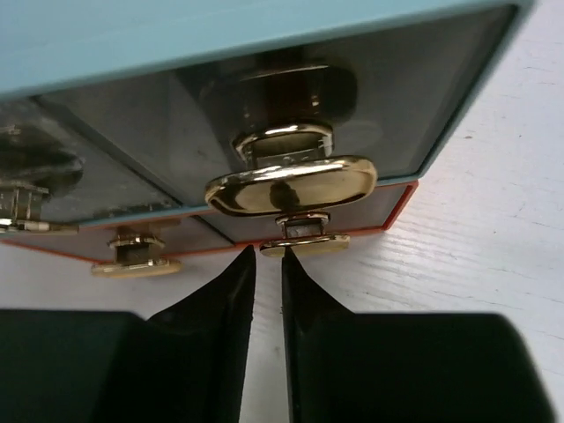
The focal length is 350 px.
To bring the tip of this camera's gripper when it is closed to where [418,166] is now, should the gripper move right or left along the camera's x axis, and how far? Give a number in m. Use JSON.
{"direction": "right", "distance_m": 0.046}

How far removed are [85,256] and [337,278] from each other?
12.4 centimetres

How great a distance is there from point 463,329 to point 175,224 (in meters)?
0.114

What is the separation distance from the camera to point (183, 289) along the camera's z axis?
194 millimetres

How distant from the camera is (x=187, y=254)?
185 mm

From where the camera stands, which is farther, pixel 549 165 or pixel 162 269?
pixel 549 165

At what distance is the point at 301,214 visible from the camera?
0.125m

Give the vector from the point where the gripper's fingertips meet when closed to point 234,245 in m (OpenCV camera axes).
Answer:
(-0.019, -0.002, 0.032)

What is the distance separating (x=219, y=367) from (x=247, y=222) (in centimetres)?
7.5

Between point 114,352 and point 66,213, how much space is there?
0.089m

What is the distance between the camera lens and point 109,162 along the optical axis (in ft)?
0.263

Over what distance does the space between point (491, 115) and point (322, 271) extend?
13.3 cm

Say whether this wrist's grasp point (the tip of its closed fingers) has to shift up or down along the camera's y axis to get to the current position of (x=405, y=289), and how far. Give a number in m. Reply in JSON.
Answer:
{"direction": "down", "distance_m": 0.021}

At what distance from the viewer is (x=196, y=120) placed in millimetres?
68

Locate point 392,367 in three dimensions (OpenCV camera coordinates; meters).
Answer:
(0.010, 0.014, 0.031)

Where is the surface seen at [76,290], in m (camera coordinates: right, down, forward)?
(-0.122, 0.044, 0.203)

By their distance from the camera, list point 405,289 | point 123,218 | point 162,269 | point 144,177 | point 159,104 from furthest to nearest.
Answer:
point 405,289, point 162,269, point 123,218, point 144,177, point 159,104

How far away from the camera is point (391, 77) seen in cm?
6.1

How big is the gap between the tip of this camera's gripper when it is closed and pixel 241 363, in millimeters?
51

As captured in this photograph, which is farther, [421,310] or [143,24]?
[421,310]

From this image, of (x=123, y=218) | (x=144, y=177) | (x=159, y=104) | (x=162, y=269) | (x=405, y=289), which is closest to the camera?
(x=159, y=104)

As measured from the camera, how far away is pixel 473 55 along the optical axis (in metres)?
0.058

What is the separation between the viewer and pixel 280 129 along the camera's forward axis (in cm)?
7.0

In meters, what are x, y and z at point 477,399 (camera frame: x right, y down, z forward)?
(0.017, 0.016, 0.030)

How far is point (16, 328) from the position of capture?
0.110 feet

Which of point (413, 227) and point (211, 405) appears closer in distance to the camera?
point (211, 405)

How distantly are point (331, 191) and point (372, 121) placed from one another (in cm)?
2.0
